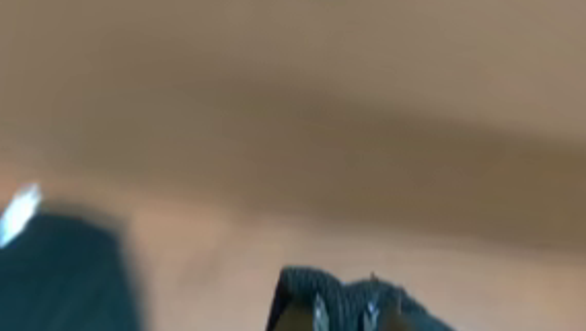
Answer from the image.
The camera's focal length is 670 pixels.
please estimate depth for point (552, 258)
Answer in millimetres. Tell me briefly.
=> Approximately 661 mm.
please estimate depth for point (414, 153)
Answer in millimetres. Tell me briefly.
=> Approximately 531 mm.
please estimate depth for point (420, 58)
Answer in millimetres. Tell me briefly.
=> Approximately 428 mm.
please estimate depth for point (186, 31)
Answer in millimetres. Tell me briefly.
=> Approximately 429 mm.
